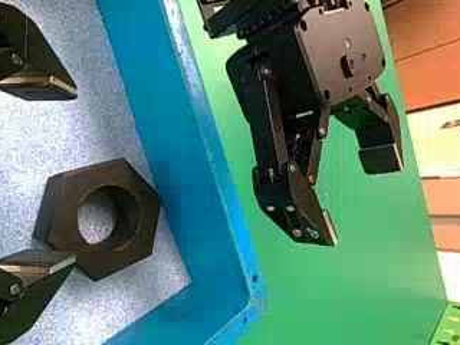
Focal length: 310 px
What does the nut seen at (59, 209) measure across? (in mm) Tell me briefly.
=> The nut seen at (59, 209): about 102 millimeters.
